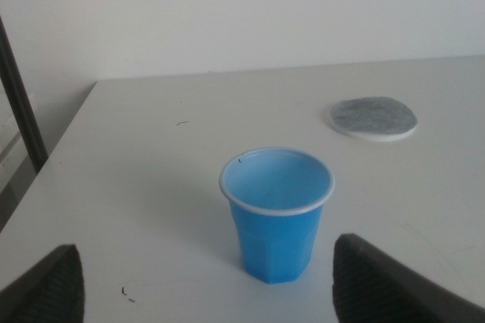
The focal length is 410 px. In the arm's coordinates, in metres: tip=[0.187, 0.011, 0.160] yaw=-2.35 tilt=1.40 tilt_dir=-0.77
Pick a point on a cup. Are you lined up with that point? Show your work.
Cup: pixel (276, 182)
Going straight down, the gripper lands: below the image
Gap right in the image ≈ 0.048 m
Gap up in the image ≈ 0.163 m
Image right, in the arm's axes = (cos(yaw), sin(yaw)) = (cos(-2.35), sin(-2.35)) = (-0.703, -0.711)
Image up, in the arm's axes = (-sin(yaw), cos(yaw)) = (0.711, -0.703)
Move = gap right × image right + gap up × image up = 0.048 × (-0.703, -0.711) + 0.163 × (0.711, -0.703) = (0.082, -0.149) m
Goal = tip + move = (0.187, 0.011) + (0.082, -0.149) = (0.269, -0.138) m
Length of the move = √(0.082² + (-0.149)²) = 0.170 m
Lined up (within 0.02 m)? 0.170 ≥ 0.02, so no
